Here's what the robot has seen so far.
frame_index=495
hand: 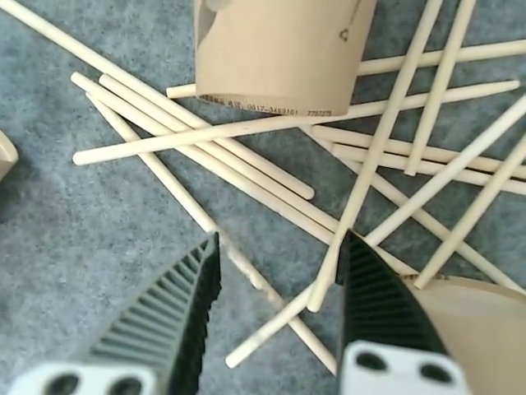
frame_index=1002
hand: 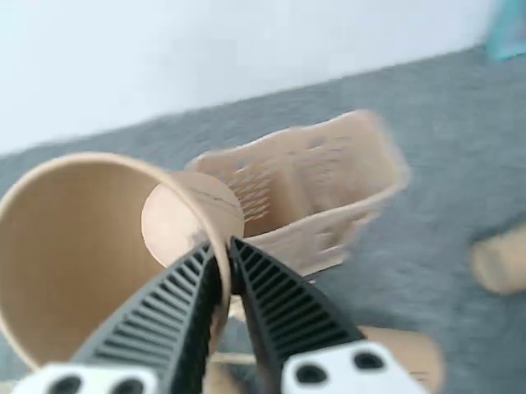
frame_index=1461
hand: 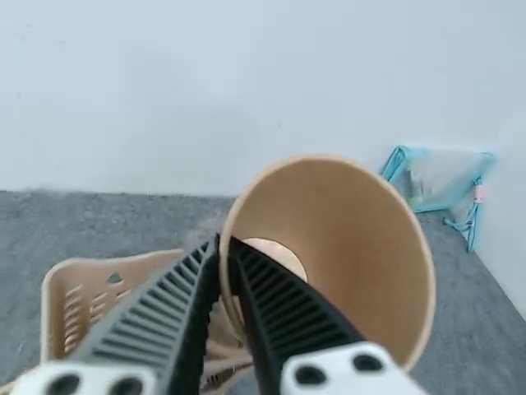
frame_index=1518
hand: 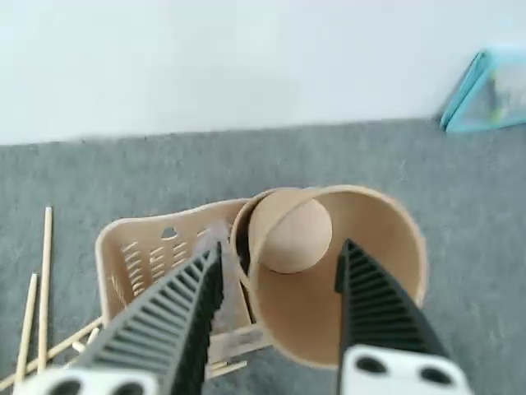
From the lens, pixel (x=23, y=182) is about 15 in away.
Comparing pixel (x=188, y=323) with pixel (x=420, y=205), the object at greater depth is pixel (x=420, y=205).
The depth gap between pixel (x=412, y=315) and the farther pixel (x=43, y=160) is 11 in.
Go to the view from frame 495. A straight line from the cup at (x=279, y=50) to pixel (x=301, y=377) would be 6 in long.
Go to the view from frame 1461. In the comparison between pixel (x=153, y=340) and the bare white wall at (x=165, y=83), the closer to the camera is pixel (x=153, y=340).
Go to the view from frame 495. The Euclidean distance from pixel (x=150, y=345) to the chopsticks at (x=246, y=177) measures 3 in.
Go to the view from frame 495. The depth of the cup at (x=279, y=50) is 4 in.
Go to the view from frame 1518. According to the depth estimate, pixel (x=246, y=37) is 14 in from the camera.
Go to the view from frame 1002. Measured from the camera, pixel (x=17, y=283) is 5 in away.
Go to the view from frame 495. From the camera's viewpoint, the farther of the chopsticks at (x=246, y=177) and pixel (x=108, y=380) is the chopsticks at (x=246, y=177).
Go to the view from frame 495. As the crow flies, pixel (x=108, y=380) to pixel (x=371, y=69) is 5 in.
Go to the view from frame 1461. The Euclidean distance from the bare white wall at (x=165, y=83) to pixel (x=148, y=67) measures 1 in.
